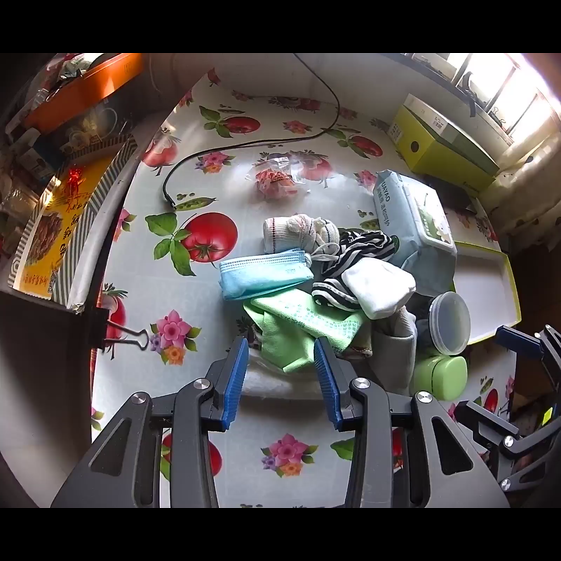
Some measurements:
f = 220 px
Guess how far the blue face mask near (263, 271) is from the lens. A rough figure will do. The distance from the camera to the blue face mask near (263, 271) comes out to 186 mm.
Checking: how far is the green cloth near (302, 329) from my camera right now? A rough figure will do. The z-distance from the camera to the green cloth near (302, 329) is 167 mm.
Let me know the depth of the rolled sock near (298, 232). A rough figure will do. Seen from the camera, the rolled sock near (298, 232) lies at a depth of 207 mm.
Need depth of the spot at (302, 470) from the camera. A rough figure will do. From the lens, the spot at (302, 470) is about 172 mm away.
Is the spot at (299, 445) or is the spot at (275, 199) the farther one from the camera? Of the spot at (299, 445) and the spot at (275, 199), the more remote from the camera is the spot at (275, 199).
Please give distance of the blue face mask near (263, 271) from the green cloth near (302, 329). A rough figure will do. The distance from the blue face mask near (263, 271) to the green cloth near (302, 329) is 59 mm.
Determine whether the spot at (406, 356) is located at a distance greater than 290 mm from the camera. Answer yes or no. no
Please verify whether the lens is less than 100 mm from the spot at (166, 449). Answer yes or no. no
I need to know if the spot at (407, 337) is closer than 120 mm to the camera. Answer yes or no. no
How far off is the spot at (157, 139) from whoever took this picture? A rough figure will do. The spot at (157, 139) is at a depth of 233 mm.
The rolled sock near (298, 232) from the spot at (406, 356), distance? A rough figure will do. In the real scene, the rolled sock near (298, 232) and the spot at (406, 356) are separated by 161 mm, point to point.
